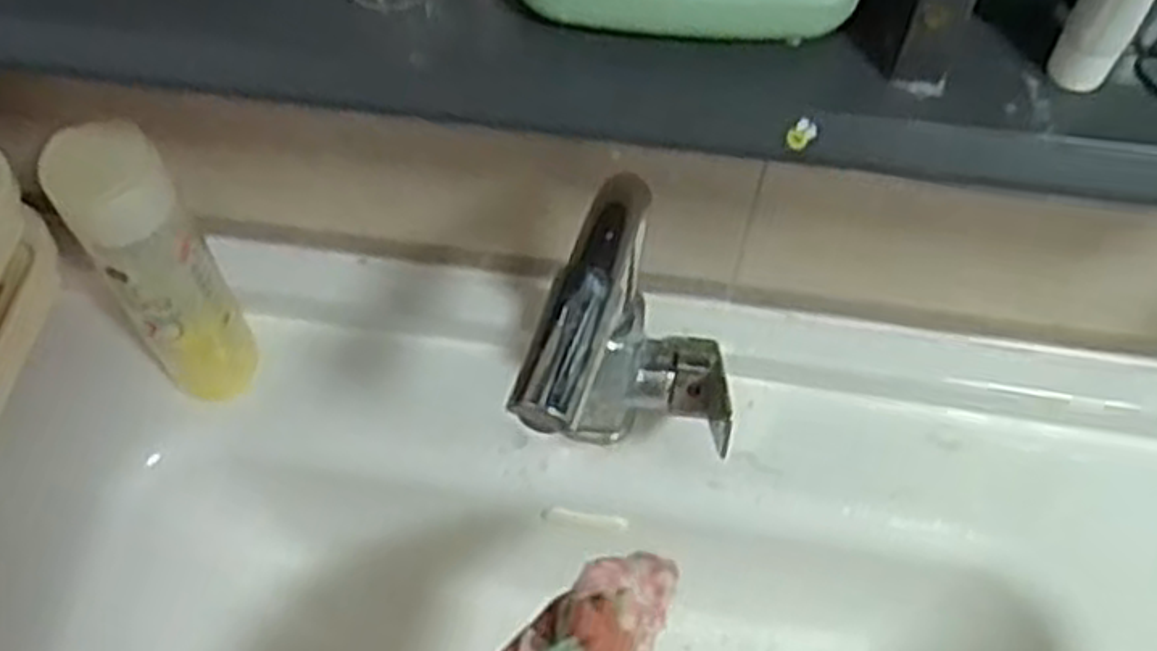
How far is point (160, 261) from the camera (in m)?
0.612
